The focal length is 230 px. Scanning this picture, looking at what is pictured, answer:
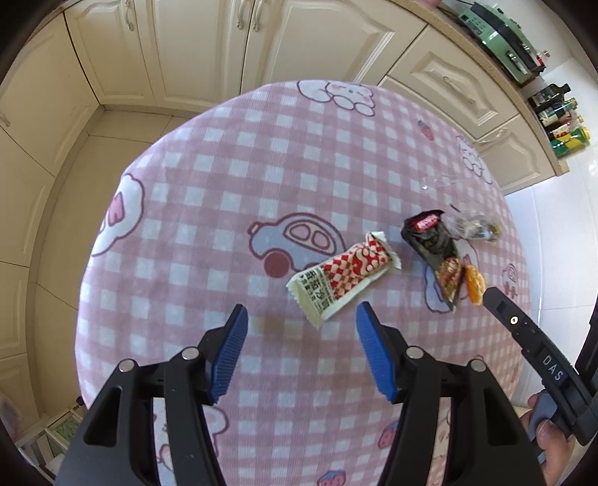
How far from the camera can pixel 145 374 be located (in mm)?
64

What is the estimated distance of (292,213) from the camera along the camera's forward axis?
0.476ft

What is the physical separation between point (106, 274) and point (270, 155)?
0.443 ft

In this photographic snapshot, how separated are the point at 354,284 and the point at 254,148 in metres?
0.11

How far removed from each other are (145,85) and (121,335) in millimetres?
1016

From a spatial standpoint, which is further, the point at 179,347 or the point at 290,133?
the point at 290,133

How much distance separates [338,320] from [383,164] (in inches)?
5.06

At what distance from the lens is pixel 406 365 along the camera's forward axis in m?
0.07

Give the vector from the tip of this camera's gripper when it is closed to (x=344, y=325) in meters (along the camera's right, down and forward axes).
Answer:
(0.028, 0.015, 0.012)

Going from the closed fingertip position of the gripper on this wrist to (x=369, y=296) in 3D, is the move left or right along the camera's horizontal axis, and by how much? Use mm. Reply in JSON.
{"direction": "right", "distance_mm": 47}

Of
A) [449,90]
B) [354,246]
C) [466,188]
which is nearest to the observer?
[354,246]

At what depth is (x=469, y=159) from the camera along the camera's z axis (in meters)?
0.22

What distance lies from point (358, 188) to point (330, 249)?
0.172 feet

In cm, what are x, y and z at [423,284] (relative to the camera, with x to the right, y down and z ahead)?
(9.9, 2.8, 16.6)

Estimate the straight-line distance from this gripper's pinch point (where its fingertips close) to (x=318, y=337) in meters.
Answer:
0.02

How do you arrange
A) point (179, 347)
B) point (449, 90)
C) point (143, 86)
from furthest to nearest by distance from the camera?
1. point (143, 86)
2. point (449, 90)
3. point (179, 347)

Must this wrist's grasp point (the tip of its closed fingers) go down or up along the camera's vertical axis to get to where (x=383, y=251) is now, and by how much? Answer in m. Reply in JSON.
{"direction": "up", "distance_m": 0.034}

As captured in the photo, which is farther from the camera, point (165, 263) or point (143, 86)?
point (143, 86)

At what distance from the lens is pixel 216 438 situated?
0.11 m

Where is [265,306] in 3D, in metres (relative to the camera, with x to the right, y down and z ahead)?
(-0.021, 0.033, 0.131)

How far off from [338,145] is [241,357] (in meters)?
0.16

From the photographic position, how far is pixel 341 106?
0.17 m

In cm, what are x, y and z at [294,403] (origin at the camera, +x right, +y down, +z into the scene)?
(-0.4, 9.9, 12.5)

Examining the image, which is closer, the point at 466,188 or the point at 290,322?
the point at 290,322

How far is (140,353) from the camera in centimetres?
10.4

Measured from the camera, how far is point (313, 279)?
135 millimetres

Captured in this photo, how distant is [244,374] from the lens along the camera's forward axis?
12.1 cm
